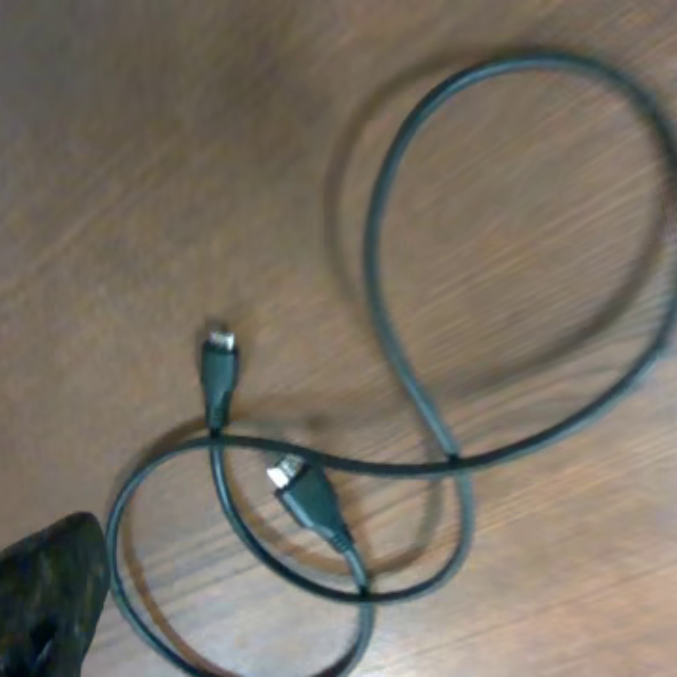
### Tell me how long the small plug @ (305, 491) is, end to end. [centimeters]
around 5.1cm

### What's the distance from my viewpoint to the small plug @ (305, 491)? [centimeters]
around 27.7cm

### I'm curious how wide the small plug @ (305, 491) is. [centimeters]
around 2.4cm

